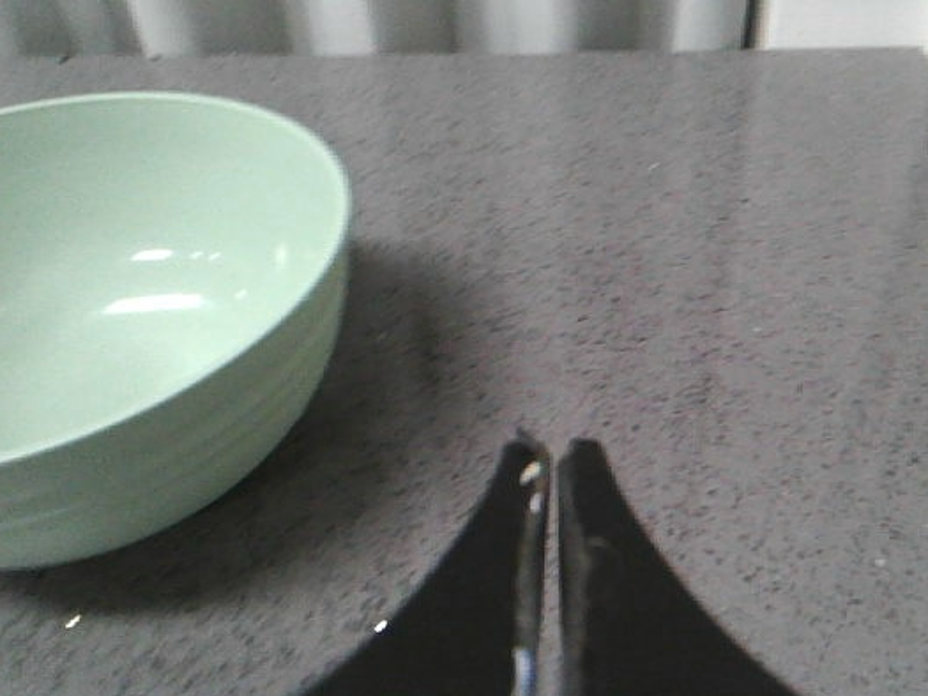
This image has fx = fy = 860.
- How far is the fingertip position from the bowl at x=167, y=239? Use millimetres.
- 310 millimetres.
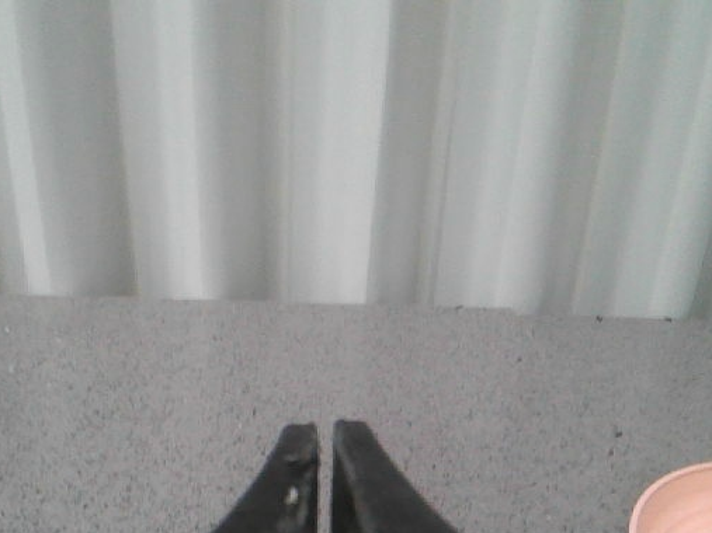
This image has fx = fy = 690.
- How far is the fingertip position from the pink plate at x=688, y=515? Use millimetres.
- 339 millimetres.
